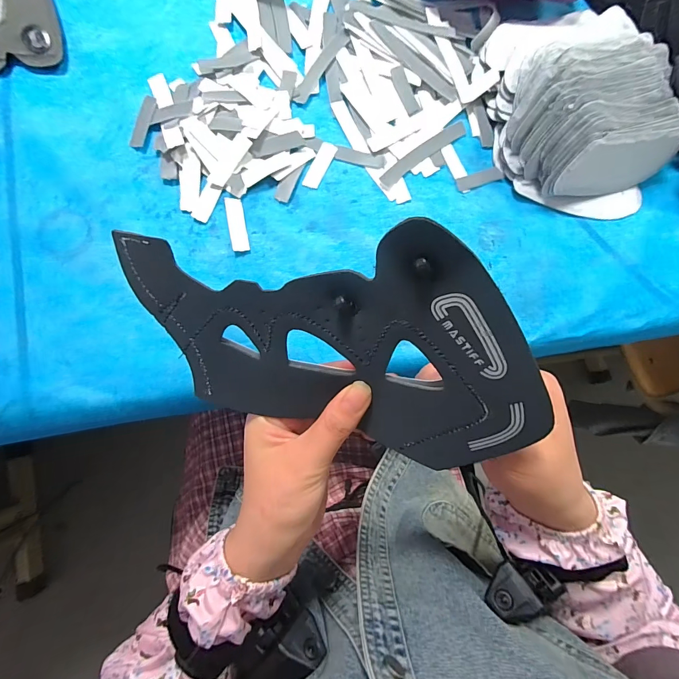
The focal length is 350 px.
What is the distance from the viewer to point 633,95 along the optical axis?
311 millimetres

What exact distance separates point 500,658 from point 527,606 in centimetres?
3.9

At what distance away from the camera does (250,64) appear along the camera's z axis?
30.8 cm

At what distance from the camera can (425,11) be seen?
336 millimetres

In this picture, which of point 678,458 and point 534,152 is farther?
point 678,458

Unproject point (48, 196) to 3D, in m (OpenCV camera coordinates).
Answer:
(-0.222, -0.108, 0.269)

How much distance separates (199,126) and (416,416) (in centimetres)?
27.9

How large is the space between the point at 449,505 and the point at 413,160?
36.4 centimetres

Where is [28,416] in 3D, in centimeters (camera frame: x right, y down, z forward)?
(-22.2, 5.5, 25.3)

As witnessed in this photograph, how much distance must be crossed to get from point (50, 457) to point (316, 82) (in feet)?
3.021

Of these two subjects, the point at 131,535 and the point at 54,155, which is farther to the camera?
the point at 131,535

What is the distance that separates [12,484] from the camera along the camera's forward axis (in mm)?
737

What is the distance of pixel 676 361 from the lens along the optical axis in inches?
26.92

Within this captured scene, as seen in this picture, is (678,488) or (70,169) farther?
(678,488)

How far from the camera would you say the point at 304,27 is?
32.1 cm

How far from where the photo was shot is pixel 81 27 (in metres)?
0.284

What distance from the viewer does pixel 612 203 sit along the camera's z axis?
35.8cm

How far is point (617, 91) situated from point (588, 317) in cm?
19.7

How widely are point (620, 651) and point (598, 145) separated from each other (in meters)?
0.393

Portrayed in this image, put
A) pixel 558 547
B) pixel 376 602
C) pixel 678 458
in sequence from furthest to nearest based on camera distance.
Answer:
pixel 678 458, pixel 376 602, pixel 558 547

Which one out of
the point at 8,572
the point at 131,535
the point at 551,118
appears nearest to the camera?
the point at 551,118

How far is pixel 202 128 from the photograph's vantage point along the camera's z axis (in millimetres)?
284

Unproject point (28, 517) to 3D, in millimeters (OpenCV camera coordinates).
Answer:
(-646, 371, 734)
